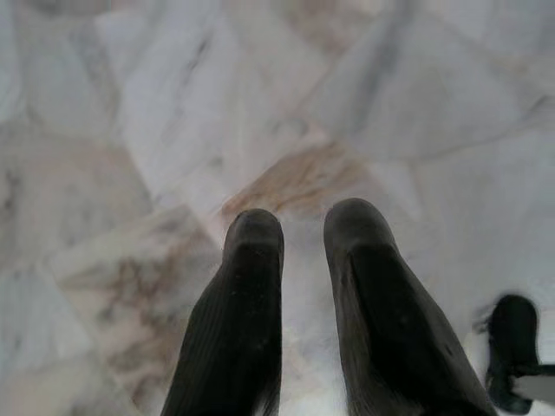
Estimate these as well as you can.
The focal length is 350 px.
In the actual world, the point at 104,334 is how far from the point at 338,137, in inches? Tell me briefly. I'd say 23.3 inches.
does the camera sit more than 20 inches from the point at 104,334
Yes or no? Yes
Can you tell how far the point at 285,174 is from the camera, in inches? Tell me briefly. It's about 26.6 inches away.
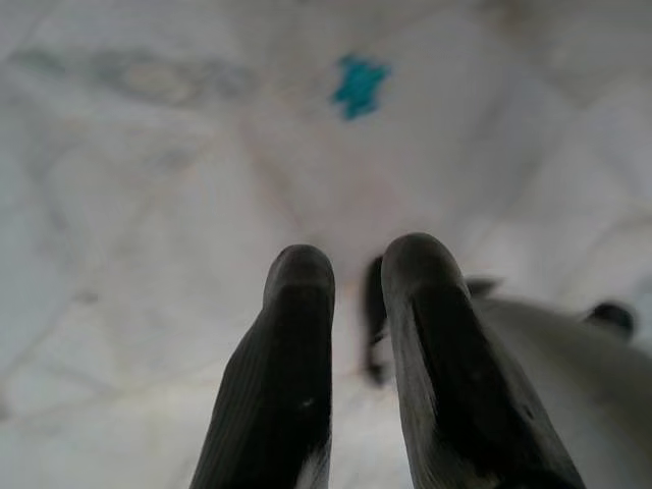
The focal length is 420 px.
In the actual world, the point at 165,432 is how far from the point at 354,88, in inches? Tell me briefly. I'd say 23.2 inches.
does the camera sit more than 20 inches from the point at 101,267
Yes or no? Yes
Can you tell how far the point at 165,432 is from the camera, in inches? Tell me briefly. It's about 24.8 inches away.
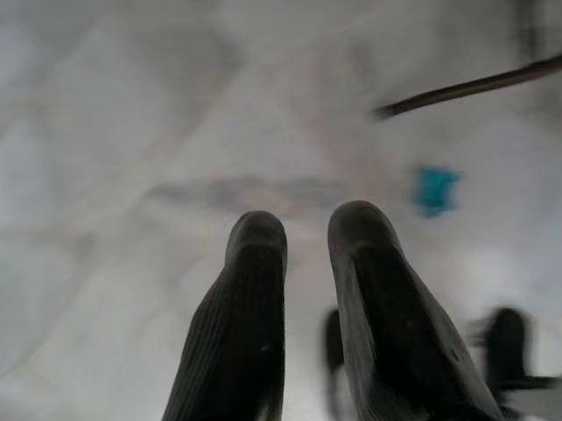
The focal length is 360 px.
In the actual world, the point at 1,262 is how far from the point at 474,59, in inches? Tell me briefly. I'd say 43.8 inches.
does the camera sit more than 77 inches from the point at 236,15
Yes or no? No
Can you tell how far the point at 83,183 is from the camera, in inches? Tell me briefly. It's about 30.9 inches away.
